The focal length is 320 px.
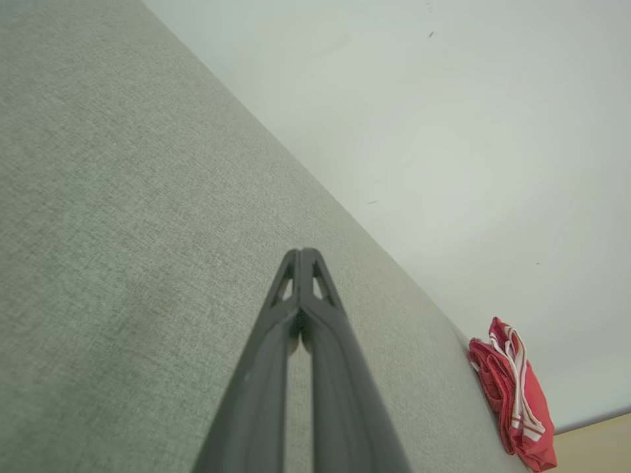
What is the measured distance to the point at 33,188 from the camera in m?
0.130

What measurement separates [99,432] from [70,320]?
0.144ft

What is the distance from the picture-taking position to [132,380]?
0.129 meters

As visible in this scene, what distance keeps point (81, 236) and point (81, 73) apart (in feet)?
0.401

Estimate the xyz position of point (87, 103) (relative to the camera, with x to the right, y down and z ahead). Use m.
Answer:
(-0.137, -0.080, 0.178)

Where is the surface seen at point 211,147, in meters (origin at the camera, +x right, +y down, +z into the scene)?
(-0.091, -0.078, 0.273)

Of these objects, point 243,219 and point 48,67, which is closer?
point 48,67

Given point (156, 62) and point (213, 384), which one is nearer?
point (213, 384)

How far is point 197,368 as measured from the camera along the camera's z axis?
154 mm

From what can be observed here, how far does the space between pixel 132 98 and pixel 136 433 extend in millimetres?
209

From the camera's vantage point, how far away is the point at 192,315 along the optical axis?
16.7cm

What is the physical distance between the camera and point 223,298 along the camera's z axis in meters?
0.189

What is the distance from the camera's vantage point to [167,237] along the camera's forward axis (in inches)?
7.04

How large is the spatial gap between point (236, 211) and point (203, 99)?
14.7 centimetres

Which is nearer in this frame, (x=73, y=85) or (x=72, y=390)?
(x=72, y=390)

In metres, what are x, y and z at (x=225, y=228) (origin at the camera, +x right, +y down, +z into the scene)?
(-0.065, -0.006, 0.227)

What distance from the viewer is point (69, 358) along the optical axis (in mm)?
115

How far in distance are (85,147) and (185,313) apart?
0.105m

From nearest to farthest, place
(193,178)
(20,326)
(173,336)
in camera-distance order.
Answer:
(20,326), (173,336), (193,178)

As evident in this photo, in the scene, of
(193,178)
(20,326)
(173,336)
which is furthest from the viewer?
(193,178)

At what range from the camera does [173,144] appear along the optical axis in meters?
0.228

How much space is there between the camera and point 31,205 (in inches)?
4.99

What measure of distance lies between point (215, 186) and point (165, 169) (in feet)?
0.145
